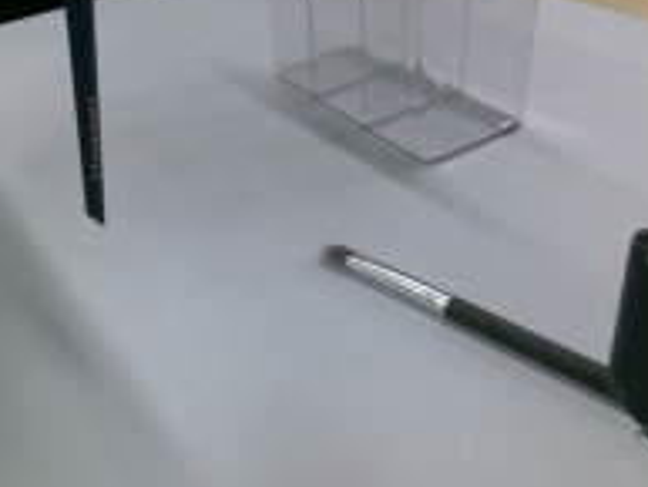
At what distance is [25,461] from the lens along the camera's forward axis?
20.1cm

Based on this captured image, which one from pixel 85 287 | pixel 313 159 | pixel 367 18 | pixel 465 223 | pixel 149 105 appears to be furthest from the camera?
pixel 149 105

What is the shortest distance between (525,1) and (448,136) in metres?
0.060

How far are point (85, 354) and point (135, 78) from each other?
217mm

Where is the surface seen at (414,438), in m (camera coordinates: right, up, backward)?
(0.024, -0.053, -0.206)

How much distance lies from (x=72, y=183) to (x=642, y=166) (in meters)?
0.240

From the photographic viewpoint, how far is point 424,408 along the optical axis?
214 millimetres

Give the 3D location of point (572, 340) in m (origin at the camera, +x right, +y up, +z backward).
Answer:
(0.074, -0.029, -0.234)

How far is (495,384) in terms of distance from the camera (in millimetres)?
221

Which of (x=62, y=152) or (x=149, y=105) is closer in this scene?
(x=62, y=152)

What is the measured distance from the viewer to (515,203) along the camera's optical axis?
0.958 ft

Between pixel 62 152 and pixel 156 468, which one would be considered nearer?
pixel 156 468

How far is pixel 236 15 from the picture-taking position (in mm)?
476

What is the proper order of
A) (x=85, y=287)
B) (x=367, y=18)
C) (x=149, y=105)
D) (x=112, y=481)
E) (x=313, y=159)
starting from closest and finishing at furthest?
1. (x=112, y=481)
2. (x=85, y=287)
3. (x=367, y=18)
4. (x=313, y=159)
5. (x=149, y=105)

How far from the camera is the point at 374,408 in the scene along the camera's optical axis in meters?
0.215

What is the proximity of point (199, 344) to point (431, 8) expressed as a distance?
0.493 ft

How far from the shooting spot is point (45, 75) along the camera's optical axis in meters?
0.418

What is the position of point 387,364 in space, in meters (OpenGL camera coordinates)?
(0.018, -0.037, -0.228)

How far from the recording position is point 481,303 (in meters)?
0.247

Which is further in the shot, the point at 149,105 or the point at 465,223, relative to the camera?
the point at 149,105

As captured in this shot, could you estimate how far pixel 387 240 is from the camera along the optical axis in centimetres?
27.6

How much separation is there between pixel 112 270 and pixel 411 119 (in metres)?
0.137

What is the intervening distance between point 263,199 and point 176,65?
0.155 m
